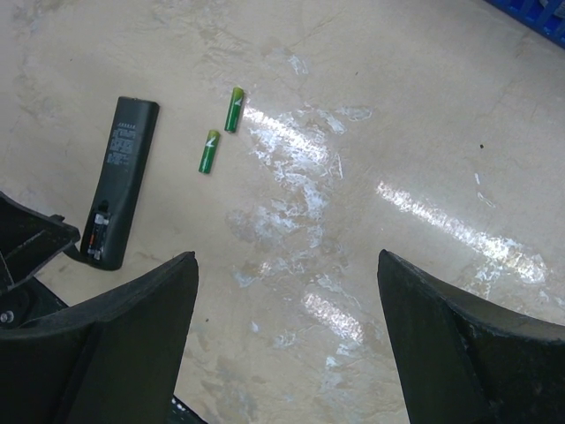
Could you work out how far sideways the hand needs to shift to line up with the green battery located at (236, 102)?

It comes to 5.1 cm left.

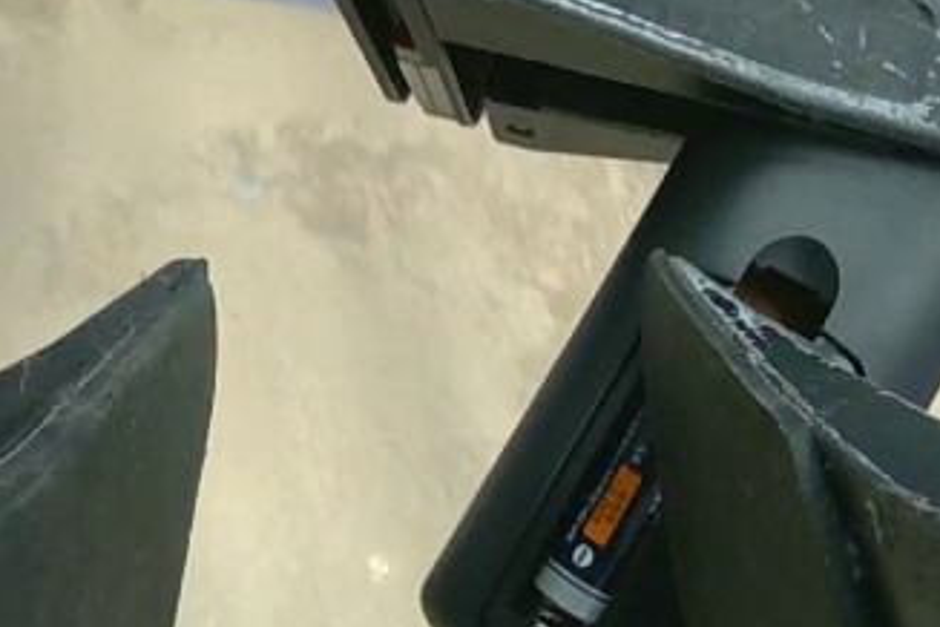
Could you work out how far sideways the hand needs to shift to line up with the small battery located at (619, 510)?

It comes to 2.5 cm right.

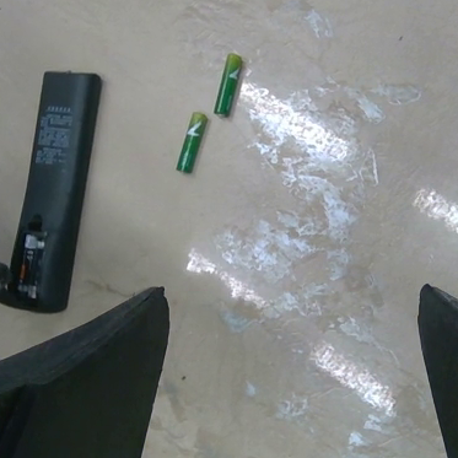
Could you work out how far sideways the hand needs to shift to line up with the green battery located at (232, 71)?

It comes to 4.3 cm left.

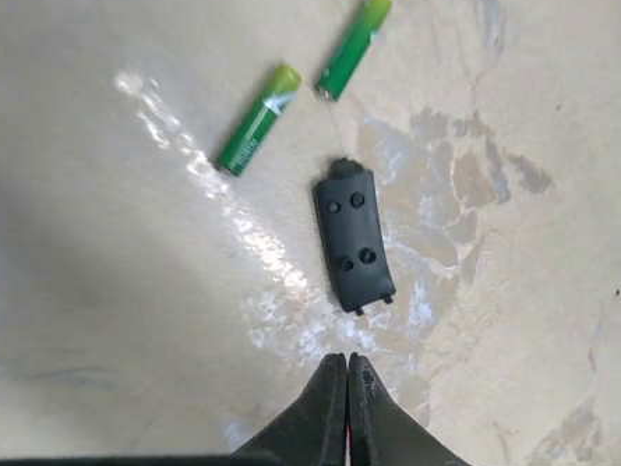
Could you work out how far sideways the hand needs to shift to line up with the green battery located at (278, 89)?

It comes to 2.5 cm left.

